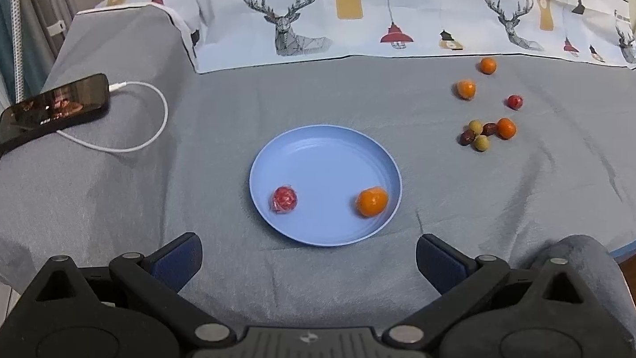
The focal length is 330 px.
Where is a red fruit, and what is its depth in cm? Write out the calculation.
Position in the image: (282, 201)
Endpoints: (284, 185), (284, 212)
Size in the image = 212 - 185 = 27 px
Actual size: about 3.4 cm
Distance from the camera = focal length * actual size / size in the image = 330 * 3.4 / 27 = 41.6 cm
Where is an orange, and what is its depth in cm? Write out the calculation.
Position in the image: (371, 201)
Endpoints: (356, 207), (388, 196)
Size in the image = sqrt((388 - 356)^2 + (207 - 196)^2) = 34 px
Actual size: about 4.2 cm
Distance from the camera = focal length * actual size / size in the image = 330 * 4.2 / 34 = 40.8 cm
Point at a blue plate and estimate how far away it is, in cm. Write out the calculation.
Position in the image: (327, 163)
Endpoints: (249, 185), (401, 185)
Size in the image = 401 - 249 = 152 px
Actual size: about 19.8 cm
Distance from the camera = focal length * actual size / size in the image = 330 * 19.8 / 152 = 43.0 cm
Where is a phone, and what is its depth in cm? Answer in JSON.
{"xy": [80, 101], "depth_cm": 30.7}
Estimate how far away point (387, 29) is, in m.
0.71
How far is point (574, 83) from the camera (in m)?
0.63
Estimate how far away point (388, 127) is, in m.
0.53
